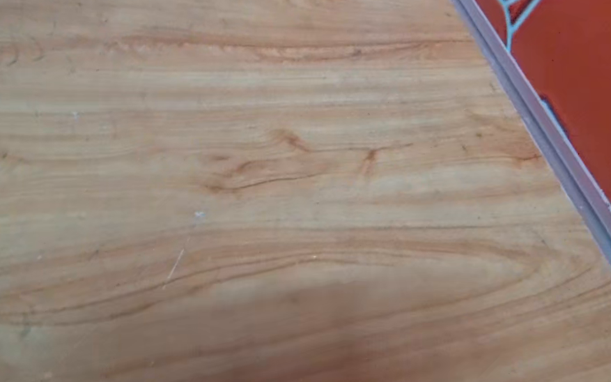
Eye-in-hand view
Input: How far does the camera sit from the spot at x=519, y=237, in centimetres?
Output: ~22.6 cm.
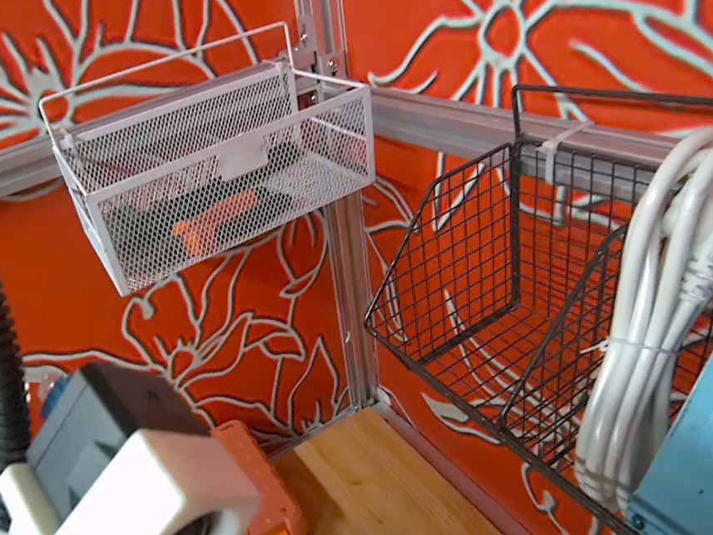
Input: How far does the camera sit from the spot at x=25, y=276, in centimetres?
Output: ~51.2 cm.
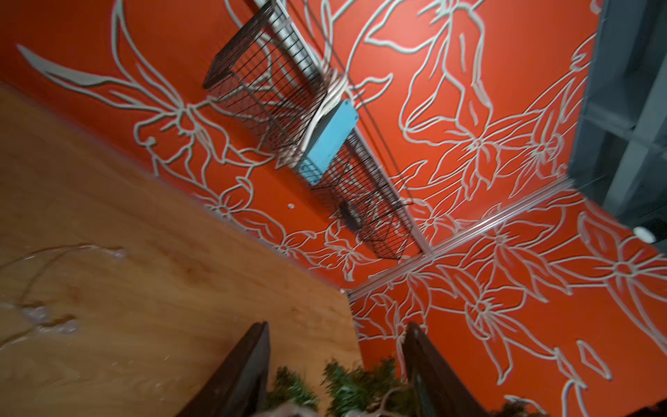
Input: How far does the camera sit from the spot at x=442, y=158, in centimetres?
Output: ~66.6 cm.
